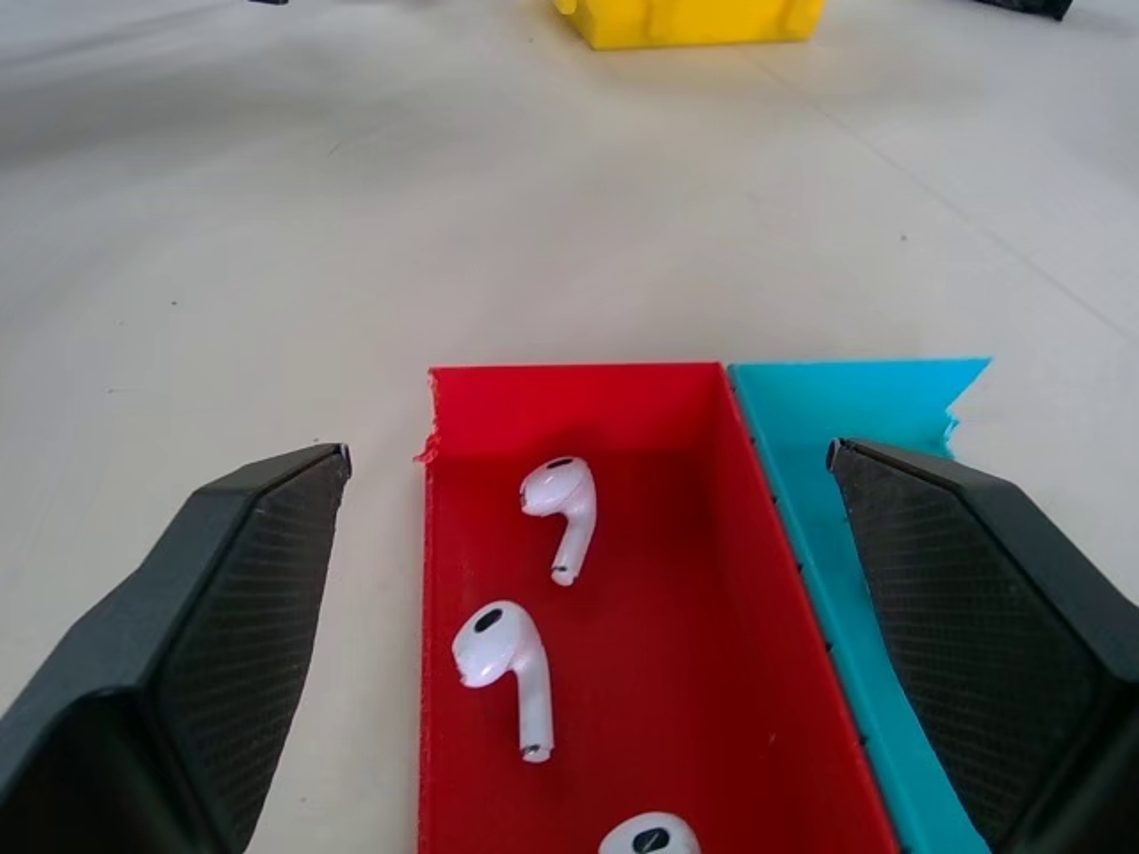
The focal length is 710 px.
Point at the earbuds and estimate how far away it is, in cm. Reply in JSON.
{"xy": [563, 509], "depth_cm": 19.0}
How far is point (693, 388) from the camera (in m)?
0.193
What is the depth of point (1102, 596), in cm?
6.3
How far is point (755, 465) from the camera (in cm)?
17.2
